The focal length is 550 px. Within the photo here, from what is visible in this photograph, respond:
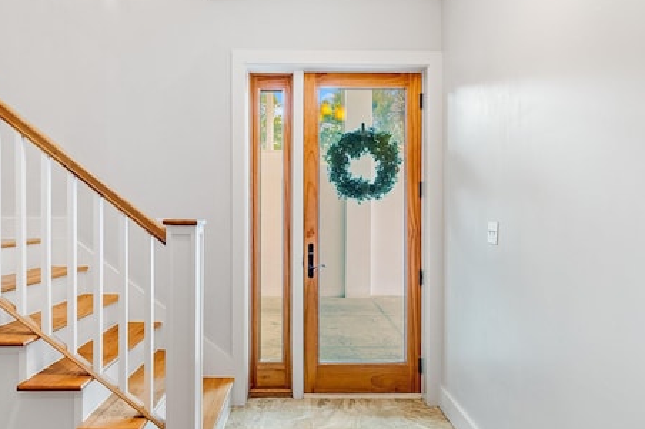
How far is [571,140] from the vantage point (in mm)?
1902

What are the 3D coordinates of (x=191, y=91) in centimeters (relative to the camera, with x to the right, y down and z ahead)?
(-83, -78, 348)

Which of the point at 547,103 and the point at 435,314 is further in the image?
the point at 435,314

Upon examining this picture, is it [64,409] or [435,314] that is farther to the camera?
[435,314]

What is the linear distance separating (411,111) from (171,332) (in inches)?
87.6

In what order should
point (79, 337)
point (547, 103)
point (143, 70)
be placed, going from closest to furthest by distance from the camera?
point (547, 103), point (79, 337), point (143, 70)

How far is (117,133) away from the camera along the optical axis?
11.4 ft

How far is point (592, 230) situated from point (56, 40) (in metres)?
3.27

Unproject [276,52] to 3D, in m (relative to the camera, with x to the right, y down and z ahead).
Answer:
(-0.29, -1.03, 3.48)

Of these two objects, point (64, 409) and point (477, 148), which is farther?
point (477, 148)

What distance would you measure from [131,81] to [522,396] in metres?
2.84

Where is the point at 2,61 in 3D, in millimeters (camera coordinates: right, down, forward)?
(-2033, -969, 3433)

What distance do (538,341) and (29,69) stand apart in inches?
130

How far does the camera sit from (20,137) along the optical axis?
2.33 metres

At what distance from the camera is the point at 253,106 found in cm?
368

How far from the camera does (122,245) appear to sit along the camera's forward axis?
7.86ft

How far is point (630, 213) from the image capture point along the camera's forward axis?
1.57m

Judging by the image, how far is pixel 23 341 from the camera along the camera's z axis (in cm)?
222

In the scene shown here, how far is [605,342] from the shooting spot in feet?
5.57

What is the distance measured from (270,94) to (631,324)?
269 centimetres

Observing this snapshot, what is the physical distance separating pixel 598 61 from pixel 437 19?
1.97m

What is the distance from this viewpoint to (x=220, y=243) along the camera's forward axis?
3.49 metres

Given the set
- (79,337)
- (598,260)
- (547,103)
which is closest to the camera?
(598,260)
